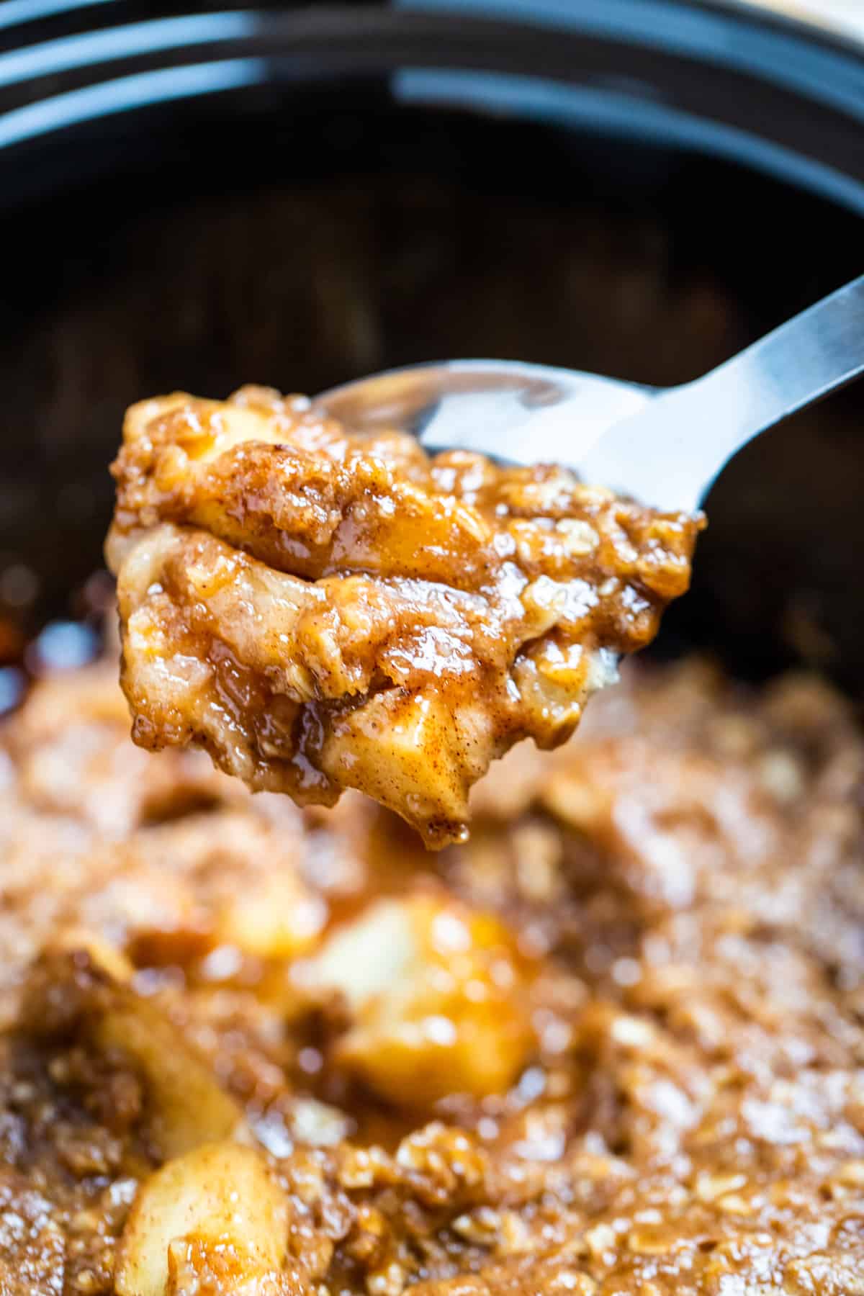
[request] Which of these two is further from the camera: the spot at pixel 454,129, the scoop of apple crisp at pixel 367,600?
[reply] the spot at pixel 454,129
[request] Let me check the distance from the scoop of apple crisp at pixel 367,600 to the spot at pixel 834,104. Use millimetres.
[reply] about 143 millimeters
[request] Which would the camera see as farther away: the spot at pixel 305,533 or the spot at pixel 252,1042?
[reply] the spot at pixel 252,1042
[request] In three-dimensional space, how far apart are the spot at pixel 252,1042 and the spot at pixel 454,129 in millimetres?
[reply] about 170 millimeters
[request] From the camera, how far is the spot at pixel 834,104 in millimetres?
[reply] about 328 millimeters
